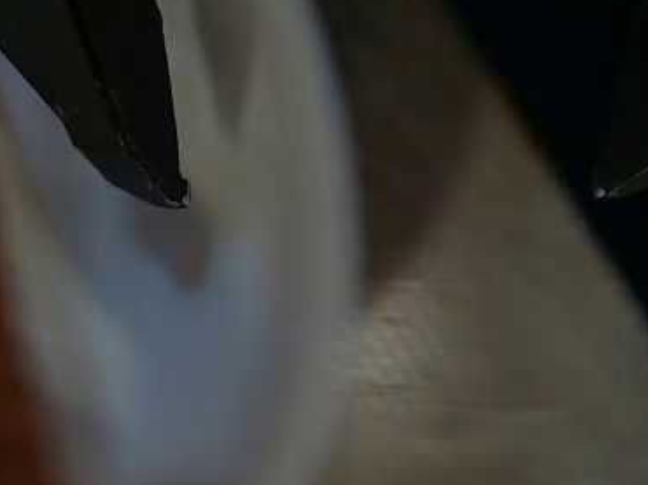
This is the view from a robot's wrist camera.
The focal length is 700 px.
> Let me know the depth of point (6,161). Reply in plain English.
Point (6,161) is at a depth of 13.8 centimetres.
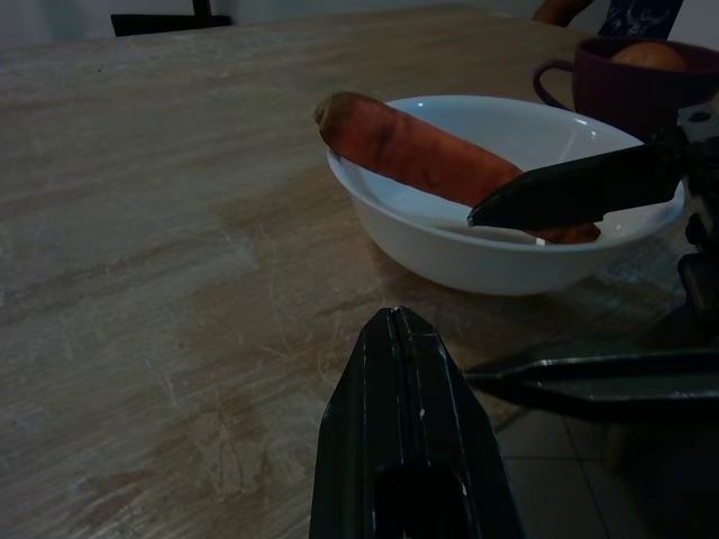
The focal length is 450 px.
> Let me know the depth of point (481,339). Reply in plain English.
Point (481,339) is at a depth of 18.6 centimetres.
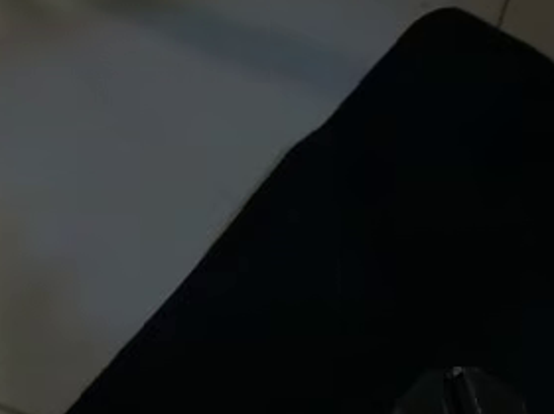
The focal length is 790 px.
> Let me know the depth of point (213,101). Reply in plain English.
Point (213,101) is at a depth of 86.3 centimetres.
